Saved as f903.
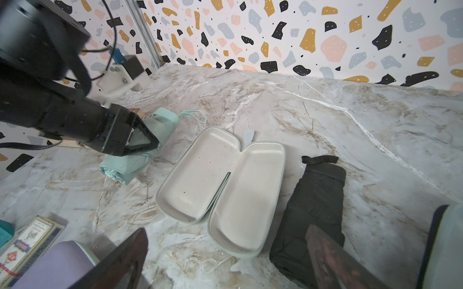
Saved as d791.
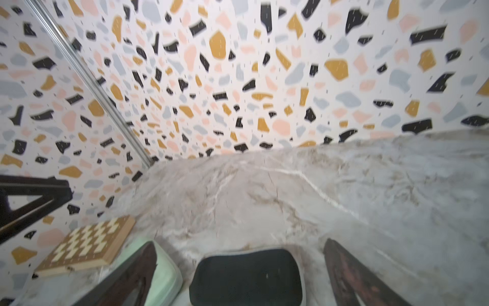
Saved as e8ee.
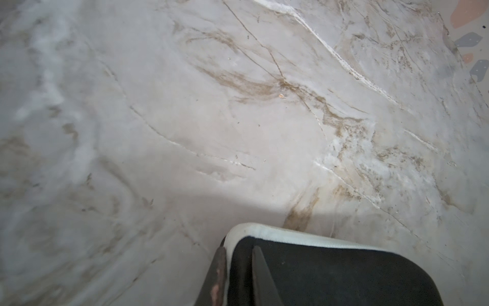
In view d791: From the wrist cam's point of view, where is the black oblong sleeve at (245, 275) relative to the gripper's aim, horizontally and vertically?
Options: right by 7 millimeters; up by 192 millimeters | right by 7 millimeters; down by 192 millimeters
right by 7 millimeters; down by 192 millimeters
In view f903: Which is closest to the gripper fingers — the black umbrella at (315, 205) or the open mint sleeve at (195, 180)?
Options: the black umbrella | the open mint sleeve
the black umbrella
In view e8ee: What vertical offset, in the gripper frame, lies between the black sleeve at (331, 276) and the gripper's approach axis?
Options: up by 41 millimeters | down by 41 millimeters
down by 41 millimeters
